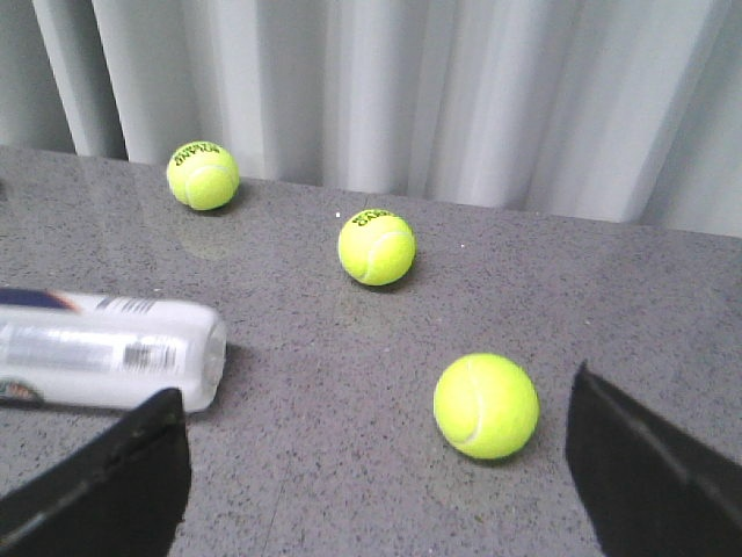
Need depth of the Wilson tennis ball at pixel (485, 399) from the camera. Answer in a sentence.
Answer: From the viewpoint of this photo, the Wilson tennis ball at pixel (485, 399) is 35.2cm away.
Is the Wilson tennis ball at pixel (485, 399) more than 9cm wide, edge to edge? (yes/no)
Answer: no
